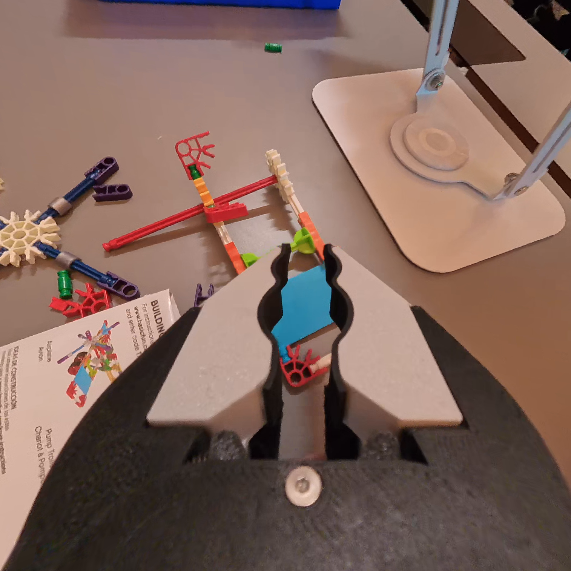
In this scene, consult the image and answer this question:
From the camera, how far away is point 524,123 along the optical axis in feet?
0.986

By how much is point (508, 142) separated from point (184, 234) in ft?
1.053

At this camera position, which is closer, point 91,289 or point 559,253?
point 91,289

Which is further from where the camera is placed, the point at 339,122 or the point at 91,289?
the point at 339,122

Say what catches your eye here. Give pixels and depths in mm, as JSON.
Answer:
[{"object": "red connector", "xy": [298, 369], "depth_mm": 185}, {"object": "flat light-blue panel", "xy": [306, 302], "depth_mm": 196}, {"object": "grey counter", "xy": [549, 352], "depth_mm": 199}, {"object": "cream snowflake hub", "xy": [19, 237], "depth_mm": 200}, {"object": "printed instruction sheet", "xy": [23, 404], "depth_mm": 150}]

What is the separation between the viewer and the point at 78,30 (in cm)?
29.8

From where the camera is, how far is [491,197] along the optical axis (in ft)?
0.793

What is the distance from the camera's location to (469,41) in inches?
14.13

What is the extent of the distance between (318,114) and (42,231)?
0.773ft

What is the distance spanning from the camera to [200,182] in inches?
7.91

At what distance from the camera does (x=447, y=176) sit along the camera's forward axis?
0.249 m

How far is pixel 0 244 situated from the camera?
193mm

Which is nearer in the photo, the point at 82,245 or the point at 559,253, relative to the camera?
the point at 82,245

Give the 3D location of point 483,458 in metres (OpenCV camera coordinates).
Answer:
(0.038, 0.032, 0.056)

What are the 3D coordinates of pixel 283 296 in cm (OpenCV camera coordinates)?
(-0.1, 0.7, 19.7)

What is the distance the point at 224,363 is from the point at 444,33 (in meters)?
0.324

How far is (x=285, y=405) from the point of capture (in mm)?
176

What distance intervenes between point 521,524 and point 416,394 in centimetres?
2.6
